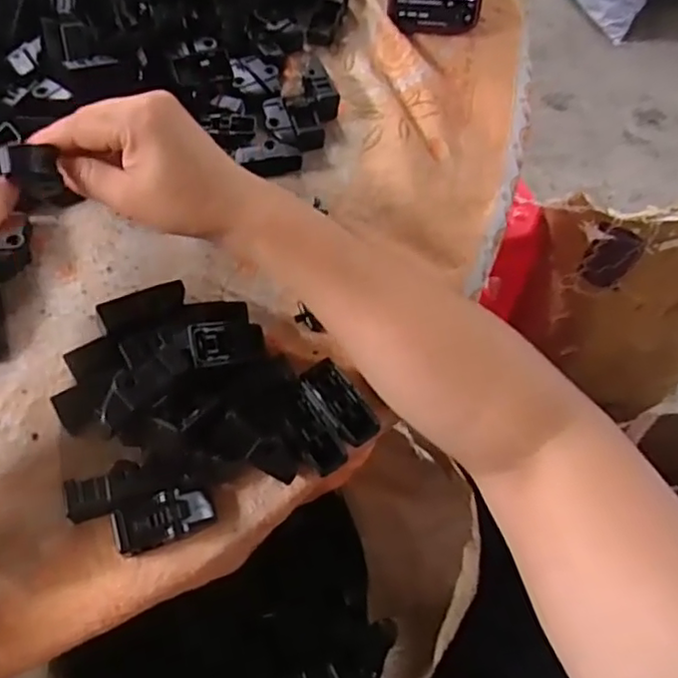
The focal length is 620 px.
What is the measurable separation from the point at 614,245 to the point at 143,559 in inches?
21.82

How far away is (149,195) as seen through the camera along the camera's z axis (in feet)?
0.982

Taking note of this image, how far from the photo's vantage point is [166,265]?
0.380 meters

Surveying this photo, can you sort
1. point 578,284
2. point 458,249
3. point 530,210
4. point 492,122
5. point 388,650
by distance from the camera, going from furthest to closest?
point 530,210 > point 578,284 > point 388,650 > point 492,122 > point 458,249

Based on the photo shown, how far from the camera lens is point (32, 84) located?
0.382m

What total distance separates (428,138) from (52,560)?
35.8 cm

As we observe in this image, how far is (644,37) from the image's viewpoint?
134.7 cm

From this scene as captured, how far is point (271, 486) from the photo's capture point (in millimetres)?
337

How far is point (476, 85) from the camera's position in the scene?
1.576 feet

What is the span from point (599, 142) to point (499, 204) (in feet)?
3.478

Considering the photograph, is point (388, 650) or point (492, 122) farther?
point (388, 650)

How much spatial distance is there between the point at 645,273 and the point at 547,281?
0.541 feet

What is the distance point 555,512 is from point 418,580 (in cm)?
24.5

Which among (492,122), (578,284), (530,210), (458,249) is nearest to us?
(458,249)

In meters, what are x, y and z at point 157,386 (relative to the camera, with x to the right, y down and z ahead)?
(-0.086, 0.022, 0.290)

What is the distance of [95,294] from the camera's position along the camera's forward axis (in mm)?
367

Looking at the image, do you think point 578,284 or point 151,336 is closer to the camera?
point 151,336

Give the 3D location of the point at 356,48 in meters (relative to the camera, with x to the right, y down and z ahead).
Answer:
(0.014, -0.233, 0.483)

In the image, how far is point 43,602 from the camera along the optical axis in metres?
0.291

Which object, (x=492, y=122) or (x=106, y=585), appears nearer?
(x=106, y=585)

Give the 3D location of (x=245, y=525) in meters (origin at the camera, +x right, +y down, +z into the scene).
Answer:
(-0.049, 0.095, 0.328)

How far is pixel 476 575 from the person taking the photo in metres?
0.485

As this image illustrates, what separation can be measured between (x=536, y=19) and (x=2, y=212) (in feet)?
4.927
